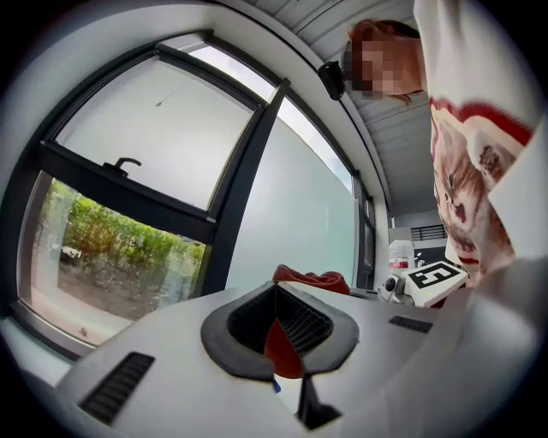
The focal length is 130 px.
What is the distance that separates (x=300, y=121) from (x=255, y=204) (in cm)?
99.2

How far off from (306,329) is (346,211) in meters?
1.45

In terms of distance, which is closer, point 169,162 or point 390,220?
point 169,162

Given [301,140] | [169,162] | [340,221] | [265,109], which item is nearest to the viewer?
[169,162]

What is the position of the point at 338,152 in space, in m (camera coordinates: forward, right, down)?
(1.476, 0.835, -0.841)

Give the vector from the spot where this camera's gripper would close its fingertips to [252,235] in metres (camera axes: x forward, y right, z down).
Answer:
(0.427, -0.100, 0.024)

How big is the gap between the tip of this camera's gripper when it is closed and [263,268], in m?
0.47

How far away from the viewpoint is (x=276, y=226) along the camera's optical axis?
0.63m

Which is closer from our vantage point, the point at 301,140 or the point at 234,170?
the point at 234,170

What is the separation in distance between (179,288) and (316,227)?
818 millimetres

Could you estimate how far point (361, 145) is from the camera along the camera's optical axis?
4.515 ft

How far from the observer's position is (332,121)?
1212 millimetres

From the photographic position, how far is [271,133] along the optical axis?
721 mm

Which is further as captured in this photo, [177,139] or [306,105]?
[306,105]

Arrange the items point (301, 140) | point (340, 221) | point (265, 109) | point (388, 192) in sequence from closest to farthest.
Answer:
point (265, 109) < point (301, 140) < point (340, 221) < point (388, 192)

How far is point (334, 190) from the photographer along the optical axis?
1165 millimetres

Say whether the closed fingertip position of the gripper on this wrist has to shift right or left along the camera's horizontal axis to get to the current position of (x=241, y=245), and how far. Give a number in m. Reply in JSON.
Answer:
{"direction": "left", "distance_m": 0.138}

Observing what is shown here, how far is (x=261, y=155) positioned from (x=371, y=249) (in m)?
2.18

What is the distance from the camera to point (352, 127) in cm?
121.0

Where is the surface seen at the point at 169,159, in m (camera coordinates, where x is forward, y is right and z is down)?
(0.383, -0.393, -0.218)

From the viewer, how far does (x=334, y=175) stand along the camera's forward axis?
4.061ft

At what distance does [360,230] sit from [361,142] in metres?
1.14

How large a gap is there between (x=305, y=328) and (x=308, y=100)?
1687mm

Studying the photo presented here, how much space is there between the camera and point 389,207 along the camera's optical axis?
2.47m

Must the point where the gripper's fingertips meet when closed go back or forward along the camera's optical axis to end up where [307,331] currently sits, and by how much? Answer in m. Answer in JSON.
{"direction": "back", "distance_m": 0.043}

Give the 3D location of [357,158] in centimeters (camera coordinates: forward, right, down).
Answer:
(158.0, 119.5, -84.6)

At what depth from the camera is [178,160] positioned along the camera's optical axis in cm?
40.7
